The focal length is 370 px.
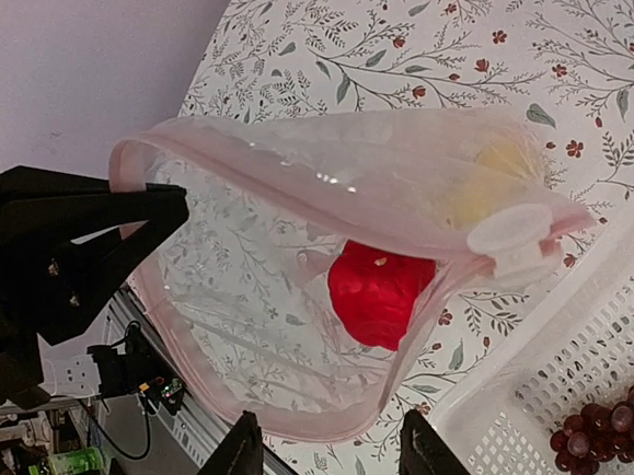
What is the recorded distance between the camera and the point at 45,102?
480 mm

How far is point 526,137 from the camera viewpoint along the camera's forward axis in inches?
11.82

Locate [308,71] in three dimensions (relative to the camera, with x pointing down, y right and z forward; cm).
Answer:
(-21.8, -1.2, 45.8)

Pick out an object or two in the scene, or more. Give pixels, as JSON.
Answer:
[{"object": "red pepper", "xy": [379, 293]}]

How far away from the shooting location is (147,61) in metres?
0.587

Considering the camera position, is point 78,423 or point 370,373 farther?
point 78,423

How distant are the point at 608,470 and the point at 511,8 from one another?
18.32 inches

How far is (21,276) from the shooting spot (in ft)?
0.345

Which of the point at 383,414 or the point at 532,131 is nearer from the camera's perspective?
the point at 532,131

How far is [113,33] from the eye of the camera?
1.692 ft

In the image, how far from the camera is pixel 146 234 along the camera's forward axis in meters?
0.151

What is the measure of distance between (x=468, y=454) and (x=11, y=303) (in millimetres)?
280

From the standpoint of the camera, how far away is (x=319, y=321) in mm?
407

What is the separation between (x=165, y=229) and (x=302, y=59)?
394 mm

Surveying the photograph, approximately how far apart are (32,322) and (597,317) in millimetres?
374

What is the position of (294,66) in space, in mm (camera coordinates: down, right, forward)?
(-234, -32, 474)

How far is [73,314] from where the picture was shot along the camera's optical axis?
133 mm

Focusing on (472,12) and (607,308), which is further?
(472,12)
